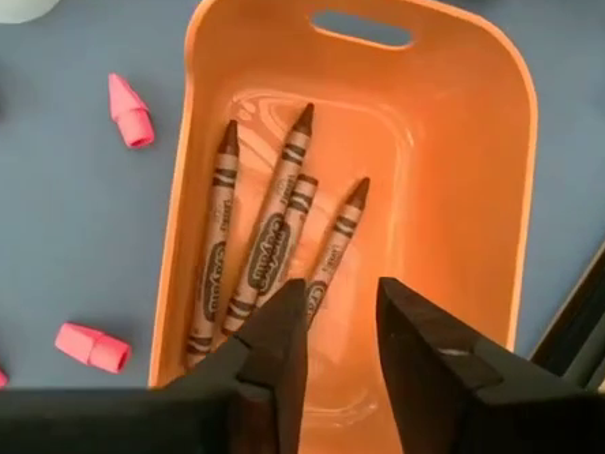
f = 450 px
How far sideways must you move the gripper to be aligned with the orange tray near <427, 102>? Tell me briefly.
About 3.5 cm to the right.

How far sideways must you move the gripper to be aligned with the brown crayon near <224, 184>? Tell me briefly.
About 3.9 cm to the left.

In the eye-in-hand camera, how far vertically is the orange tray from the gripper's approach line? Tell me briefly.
4.0 cm up in the tool frame.

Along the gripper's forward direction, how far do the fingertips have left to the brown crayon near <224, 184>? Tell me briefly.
5.8 cm.

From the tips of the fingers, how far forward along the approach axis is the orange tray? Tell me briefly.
7.3 cm along the approach axis.

